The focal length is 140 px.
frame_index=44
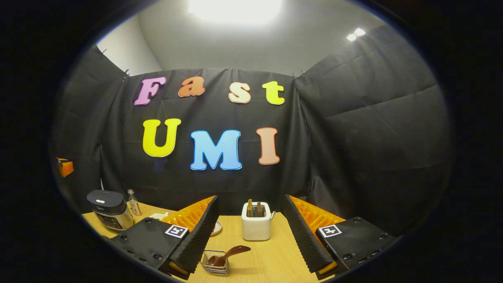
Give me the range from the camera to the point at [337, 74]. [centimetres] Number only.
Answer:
70.3
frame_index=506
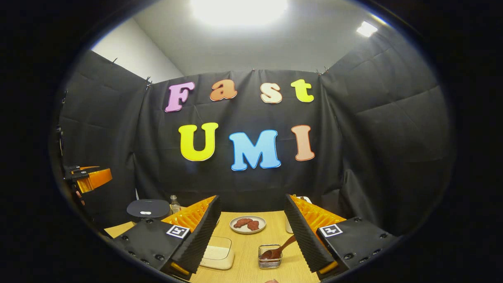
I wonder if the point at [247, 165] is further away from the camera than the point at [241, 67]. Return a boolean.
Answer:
False
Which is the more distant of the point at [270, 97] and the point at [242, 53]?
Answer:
point at [242, 53]
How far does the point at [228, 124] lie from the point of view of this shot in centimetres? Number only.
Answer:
105.1
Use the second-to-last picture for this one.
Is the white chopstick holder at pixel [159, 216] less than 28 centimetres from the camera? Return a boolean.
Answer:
False
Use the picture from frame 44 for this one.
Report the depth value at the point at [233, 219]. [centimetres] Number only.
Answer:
66.6
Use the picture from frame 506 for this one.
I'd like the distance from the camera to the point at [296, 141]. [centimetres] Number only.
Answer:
103.9
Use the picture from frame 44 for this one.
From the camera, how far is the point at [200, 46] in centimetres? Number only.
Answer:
187.4
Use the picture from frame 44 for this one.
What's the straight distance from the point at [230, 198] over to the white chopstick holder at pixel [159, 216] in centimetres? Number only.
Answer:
55.2
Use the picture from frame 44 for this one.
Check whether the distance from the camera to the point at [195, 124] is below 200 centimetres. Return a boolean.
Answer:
True
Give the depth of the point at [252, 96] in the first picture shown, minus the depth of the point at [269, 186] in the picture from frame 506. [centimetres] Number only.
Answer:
17.2
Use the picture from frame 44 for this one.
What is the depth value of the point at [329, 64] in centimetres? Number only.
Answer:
75.8
